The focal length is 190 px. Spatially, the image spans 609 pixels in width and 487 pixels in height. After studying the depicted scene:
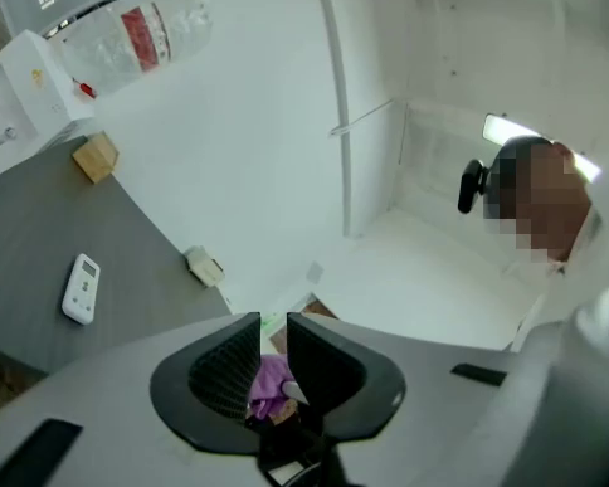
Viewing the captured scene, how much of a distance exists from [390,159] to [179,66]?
2.163 meters

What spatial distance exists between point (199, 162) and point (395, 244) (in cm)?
236.3

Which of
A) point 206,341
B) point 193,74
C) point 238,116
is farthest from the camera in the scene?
point 238,116

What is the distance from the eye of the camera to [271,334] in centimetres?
191.2

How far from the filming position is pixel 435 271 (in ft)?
6.935

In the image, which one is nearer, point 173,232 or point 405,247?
point 173,232

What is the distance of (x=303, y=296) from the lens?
2075 millimetres

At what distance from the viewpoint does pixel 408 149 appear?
207.6 centimetres

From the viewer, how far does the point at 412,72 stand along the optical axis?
143.2 centimetres

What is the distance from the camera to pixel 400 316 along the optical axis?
187.7cm

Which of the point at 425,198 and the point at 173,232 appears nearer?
the point at 173,232

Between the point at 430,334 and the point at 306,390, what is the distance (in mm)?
2239

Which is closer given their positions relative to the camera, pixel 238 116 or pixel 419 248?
pixel 238 116

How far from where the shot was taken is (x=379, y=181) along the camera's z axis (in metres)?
2.081

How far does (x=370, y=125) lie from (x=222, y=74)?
4.255 ft

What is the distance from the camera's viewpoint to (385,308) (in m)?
1.942

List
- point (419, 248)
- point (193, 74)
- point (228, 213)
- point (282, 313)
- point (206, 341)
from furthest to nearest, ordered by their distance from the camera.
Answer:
point (419, 248) → point (282, 313) → point (228, 213) → point (193, 74) → point (206, 341)

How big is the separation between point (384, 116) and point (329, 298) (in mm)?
1907

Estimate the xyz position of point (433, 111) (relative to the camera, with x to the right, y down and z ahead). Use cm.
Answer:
(144.0, -133.6, 159.6)

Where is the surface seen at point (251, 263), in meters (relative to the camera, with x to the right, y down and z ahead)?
(-0.397, 0.157, 1.386)

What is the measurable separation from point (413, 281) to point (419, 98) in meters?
1.984

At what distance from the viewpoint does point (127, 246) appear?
0.404 m

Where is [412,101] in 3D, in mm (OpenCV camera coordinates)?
(1246, -1490, 1653)
